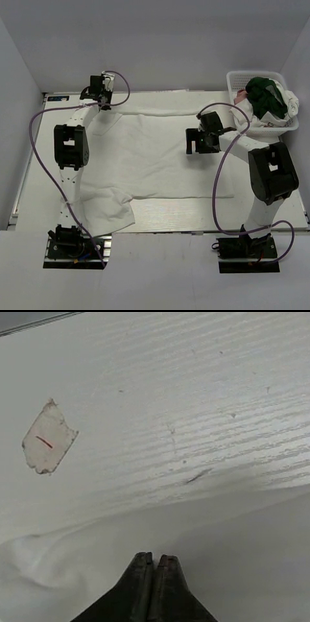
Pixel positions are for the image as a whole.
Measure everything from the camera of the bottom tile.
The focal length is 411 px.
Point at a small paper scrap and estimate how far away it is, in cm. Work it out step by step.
Pixel: (49, 437)
Edges: (30, 467), (63, 417)
Size in pixels = sqrt((63 - 30)^2 + (467 - 417)^2) = 60 px
Real size ≈ 2.7 cm
Depth = focal length * real size / size in pixels = 411 * 2.7 / 60 = 18.5 cm
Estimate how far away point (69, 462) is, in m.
0.184
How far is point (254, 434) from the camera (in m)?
0.171
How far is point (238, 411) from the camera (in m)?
0.171
